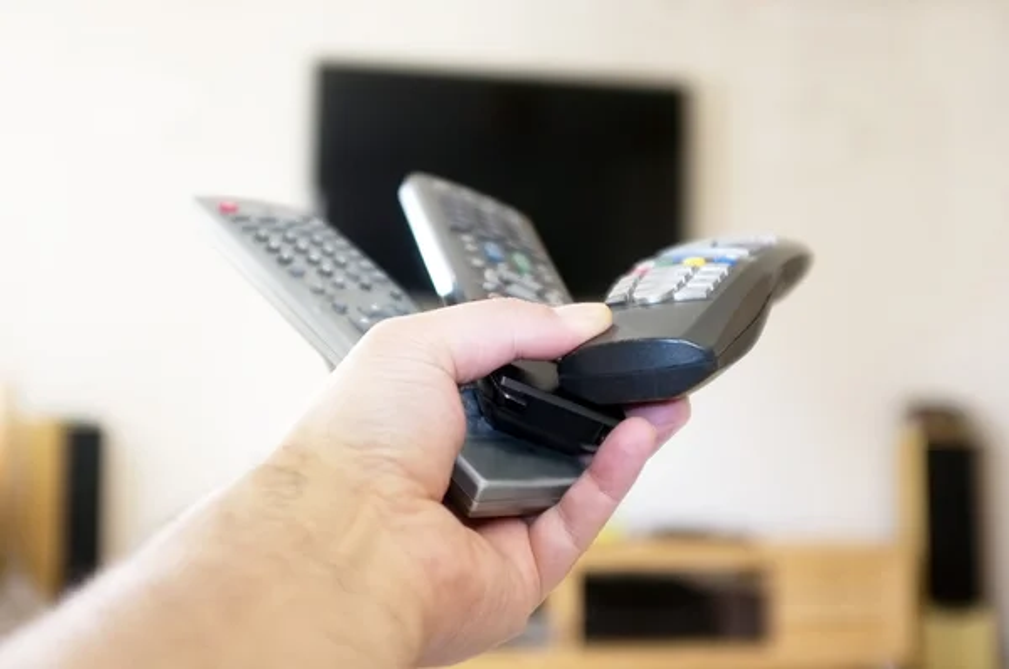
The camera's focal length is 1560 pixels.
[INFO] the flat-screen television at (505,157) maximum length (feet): 3.1
